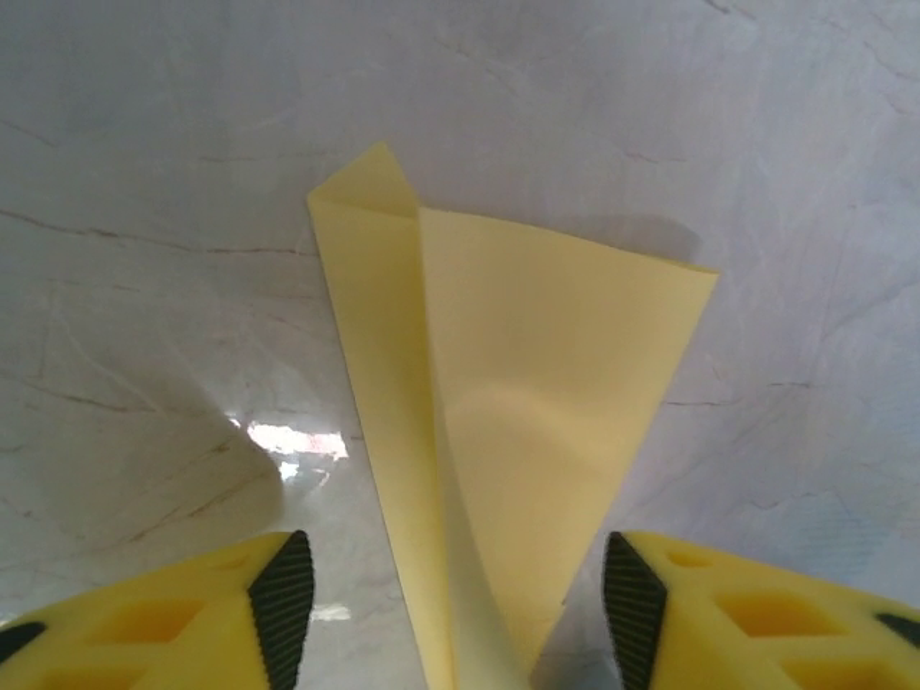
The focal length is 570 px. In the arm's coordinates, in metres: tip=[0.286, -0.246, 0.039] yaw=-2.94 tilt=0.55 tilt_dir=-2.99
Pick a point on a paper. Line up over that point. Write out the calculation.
Paper: at (503, 401)
Where the gripper would land: (399, 488)
Error right in the image ≈ 0.022 m
Error up in the image ≈ 0.013 m
Image right, in the arm's axes = (cos(yaw), sin(yaw)) = (cos(-2.94), sin(-2.94)) = (-0.980, -0.200)
Image up, in the arm's axes = (-sin(yaw), cos(yaw)) = (0.200, -0.980)
Move = error right × image right + error up × image up = 0.022 × (-0.980, -0.200) + 0.013 × (0.200, -0.980) = (-0.019, -0.017) m
New position = tip + move = (0.286, -0.246) + (-0.019, -0.017) = (0.267, -0.263) m
Distance to move = √((-0.019)² + (-0.017)²) = 0.025 m
Lined up to begin with (within 0.02 m)? 0.025 ≥ 0.02, so no
